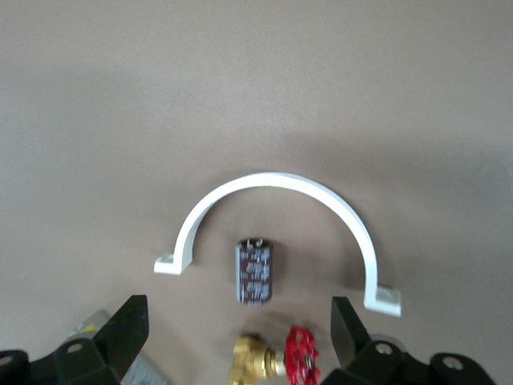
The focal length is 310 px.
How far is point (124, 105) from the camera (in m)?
0.267
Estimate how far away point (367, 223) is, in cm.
23.9
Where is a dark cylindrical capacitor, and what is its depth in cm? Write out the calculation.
Position in the image: (255, 272)
Edges: (254, 238), (254, 305)
Apparent size = 305 - 238 = 67 px
Real size ≈ 5.3 cm
Depth = focal length · real size / apparent size = 310 · 5.3 / 67 = 24.5 cm
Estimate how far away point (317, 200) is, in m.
0.245
